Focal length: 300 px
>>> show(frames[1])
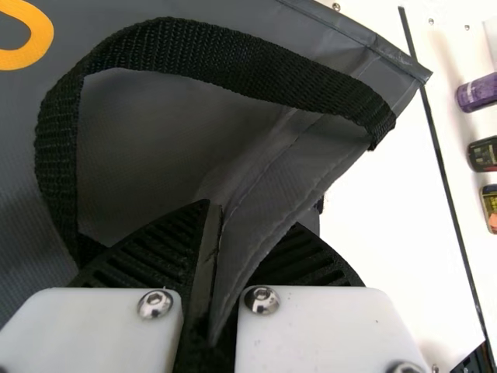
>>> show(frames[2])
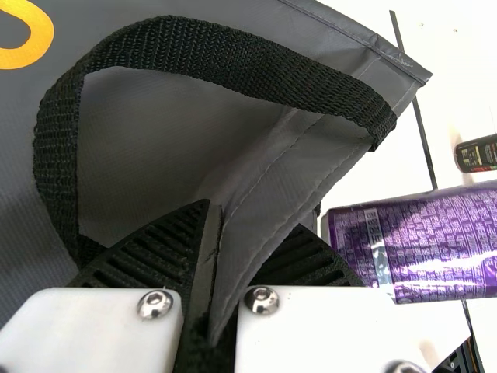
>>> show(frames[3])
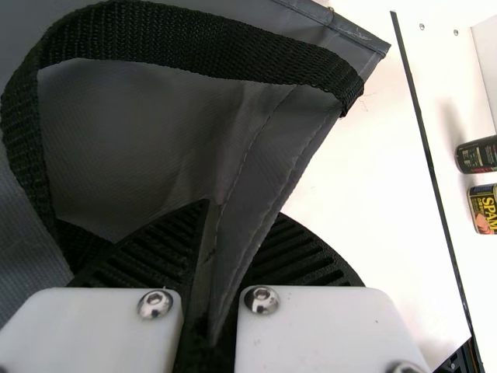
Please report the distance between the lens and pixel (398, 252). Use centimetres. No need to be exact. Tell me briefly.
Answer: Maybe 46cm.
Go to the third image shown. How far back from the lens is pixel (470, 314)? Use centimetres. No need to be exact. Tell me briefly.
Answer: Around 54cm.
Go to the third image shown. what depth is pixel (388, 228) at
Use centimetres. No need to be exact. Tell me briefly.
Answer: 45cm, roughly.
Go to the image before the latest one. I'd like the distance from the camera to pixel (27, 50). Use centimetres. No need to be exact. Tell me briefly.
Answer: Roughly 16cm.
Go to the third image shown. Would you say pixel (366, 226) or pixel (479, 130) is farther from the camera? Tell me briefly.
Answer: Pixel (479, 130) is further.
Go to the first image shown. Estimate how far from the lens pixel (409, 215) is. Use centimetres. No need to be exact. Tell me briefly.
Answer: I'd estimate 46cm.
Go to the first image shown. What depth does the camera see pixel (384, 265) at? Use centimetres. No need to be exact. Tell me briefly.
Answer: 42cm or so.
